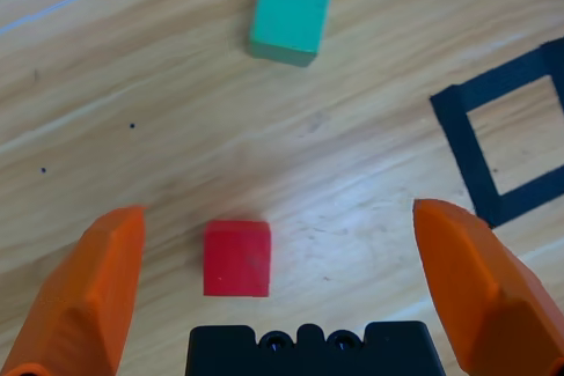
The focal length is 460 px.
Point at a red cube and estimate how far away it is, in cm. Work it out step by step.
Position in the image: (236, 257)
Endpoints: (203, 258), (270, 258)
Size in the image = 270 - 203 = 67 px
Actual size ≈ 3.9 cm
Distance from the camera = focal length * actual size / size in the image = 460 * 3.9 / 67 = 26.8 cm
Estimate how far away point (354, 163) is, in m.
0.309
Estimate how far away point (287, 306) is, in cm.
31.8
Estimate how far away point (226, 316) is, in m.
0.316
